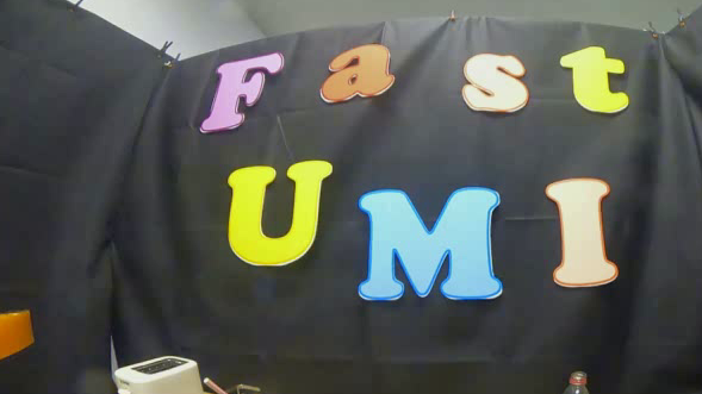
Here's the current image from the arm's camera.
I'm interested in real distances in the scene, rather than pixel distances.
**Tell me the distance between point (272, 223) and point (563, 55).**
1.013 meters.

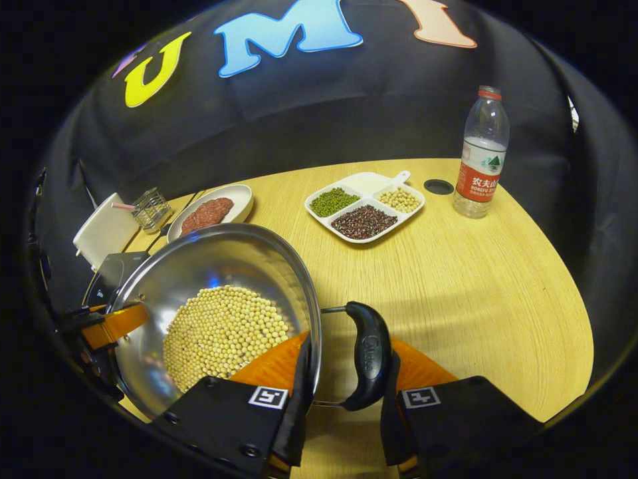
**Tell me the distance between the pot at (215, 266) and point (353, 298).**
0.163 meters.

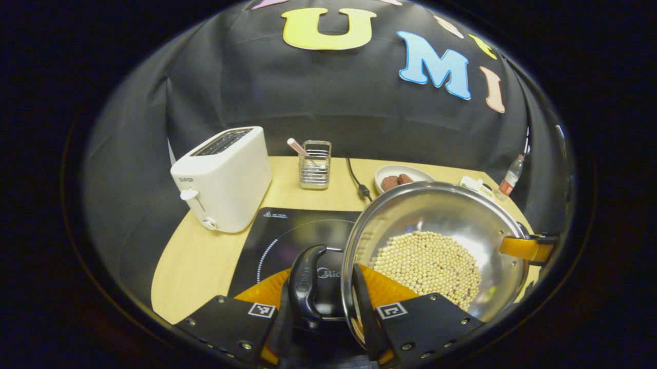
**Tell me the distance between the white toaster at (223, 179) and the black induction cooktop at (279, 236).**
0.135 meters.

